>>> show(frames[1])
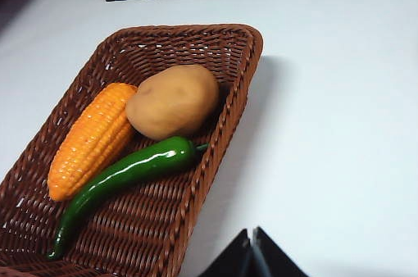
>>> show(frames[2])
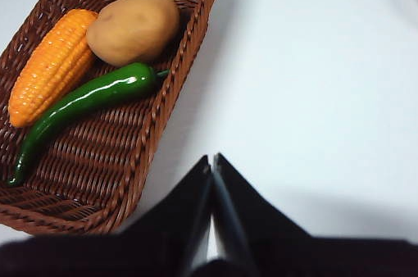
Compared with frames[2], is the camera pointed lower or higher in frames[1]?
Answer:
Higher.
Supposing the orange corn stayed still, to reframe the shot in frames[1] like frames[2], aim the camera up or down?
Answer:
Down.
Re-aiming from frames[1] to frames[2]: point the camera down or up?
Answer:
Down.
